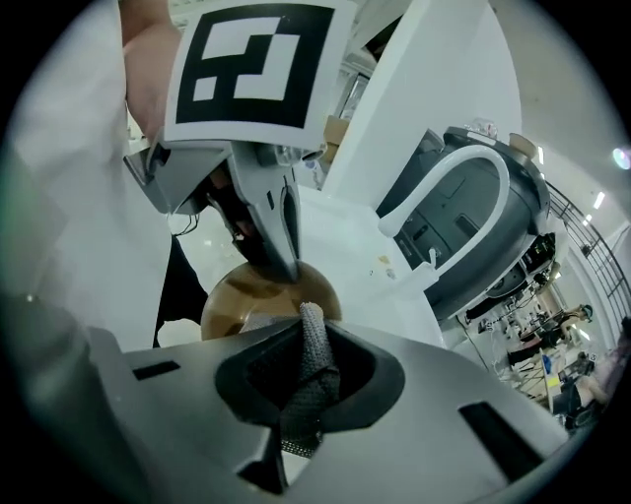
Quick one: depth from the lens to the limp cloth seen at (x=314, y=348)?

76 mm

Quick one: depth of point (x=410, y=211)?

160 mm

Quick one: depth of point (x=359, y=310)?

420 mm

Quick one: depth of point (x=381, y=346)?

60 mm

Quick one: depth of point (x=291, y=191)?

124 mm

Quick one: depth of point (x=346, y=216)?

605 mm

